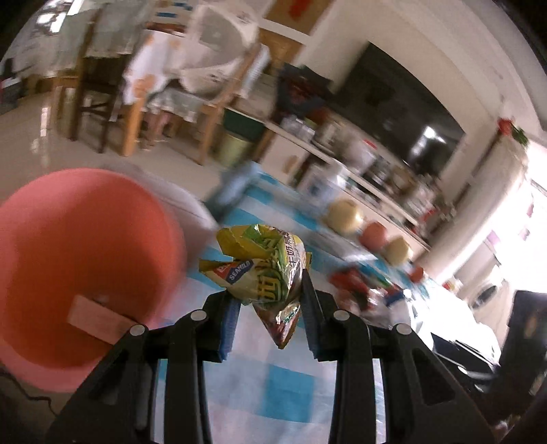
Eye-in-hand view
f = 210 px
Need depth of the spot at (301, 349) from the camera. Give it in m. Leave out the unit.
0.196
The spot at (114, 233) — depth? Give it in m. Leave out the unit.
0.197
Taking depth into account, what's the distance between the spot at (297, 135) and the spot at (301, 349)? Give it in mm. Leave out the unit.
1309
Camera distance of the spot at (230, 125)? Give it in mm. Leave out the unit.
1383
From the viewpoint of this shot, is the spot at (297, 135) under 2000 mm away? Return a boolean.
true
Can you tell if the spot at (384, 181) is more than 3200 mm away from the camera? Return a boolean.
false
